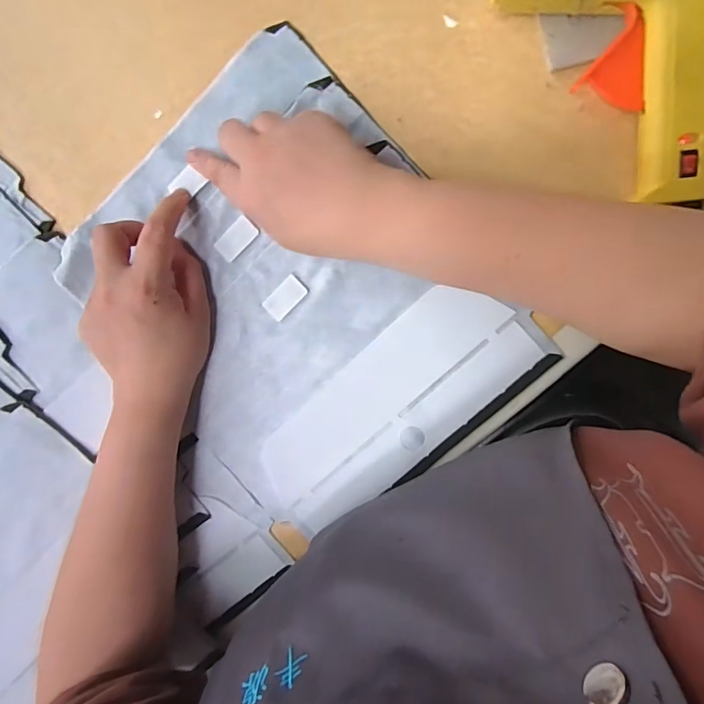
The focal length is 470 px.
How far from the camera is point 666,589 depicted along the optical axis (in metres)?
0.164

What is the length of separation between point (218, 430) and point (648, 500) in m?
0.288

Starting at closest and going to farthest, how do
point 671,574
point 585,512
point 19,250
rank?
point 671,574 → point 585,512 → point 19,250

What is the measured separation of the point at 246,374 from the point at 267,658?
0.619 feet

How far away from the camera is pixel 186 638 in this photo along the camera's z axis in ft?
1.260

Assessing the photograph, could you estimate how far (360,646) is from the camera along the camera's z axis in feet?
0.743

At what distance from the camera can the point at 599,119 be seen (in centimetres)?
29.9

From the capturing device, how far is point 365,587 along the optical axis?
0.825 feet

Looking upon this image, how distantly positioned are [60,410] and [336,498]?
0.226 m

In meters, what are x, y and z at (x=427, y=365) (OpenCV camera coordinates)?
(0.054, 0.010, 0.339)

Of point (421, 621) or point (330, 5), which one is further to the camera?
point (330, 5)

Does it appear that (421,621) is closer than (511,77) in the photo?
Yes

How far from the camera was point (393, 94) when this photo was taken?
12.63 inches

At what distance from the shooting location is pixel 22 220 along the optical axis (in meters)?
0.362

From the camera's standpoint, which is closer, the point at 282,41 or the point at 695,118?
the point at 695,118

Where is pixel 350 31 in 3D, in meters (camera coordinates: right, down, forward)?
(-0.001, -0.217, 0.319)

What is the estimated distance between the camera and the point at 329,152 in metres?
0.271

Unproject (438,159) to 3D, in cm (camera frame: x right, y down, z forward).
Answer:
(5.9, -13.2, 32.2)

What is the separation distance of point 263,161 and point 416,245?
0.104 meters

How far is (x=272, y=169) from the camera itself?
0.275 metres

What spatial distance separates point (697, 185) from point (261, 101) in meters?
0.284

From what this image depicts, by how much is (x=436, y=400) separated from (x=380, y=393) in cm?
4.1

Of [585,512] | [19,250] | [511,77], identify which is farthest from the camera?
[19,250]
